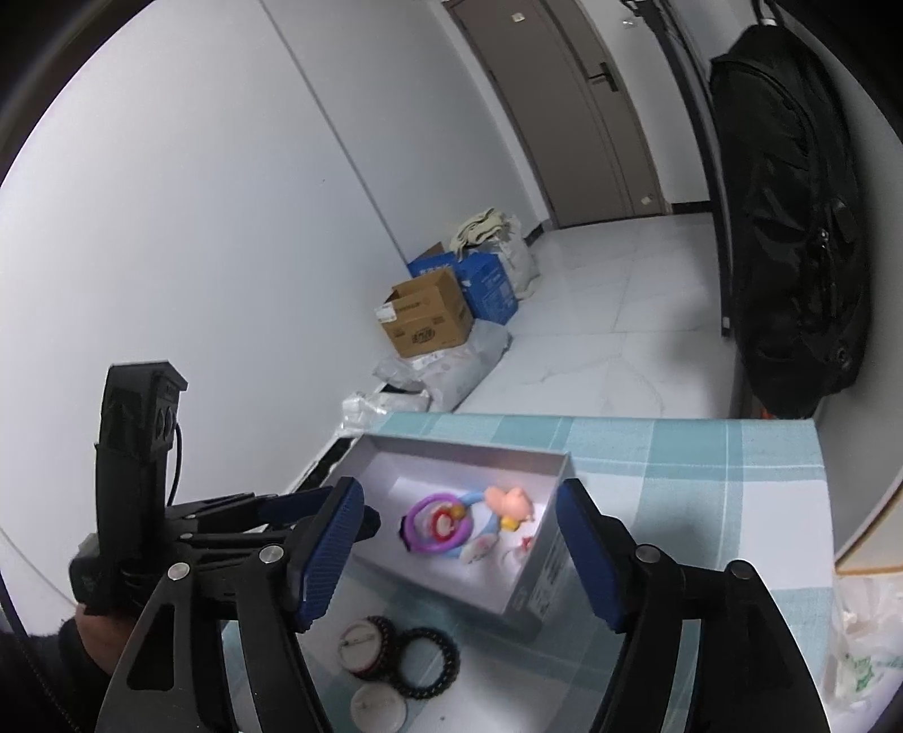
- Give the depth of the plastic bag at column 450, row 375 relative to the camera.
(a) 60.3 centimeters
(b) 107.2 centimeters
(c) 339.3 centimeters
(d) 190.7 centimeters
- (b)
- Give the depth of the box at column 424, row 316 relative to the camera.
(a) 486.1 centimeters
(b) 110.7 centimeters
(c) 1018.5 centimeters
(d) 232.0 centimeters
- (b)
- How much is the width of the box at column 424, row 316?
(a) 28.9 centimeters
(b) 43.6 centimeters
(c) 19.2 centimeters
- (a)
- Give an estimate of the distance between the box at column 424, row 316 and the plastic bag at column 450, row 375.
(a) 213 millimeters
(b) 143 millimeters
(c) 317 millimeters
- (a)
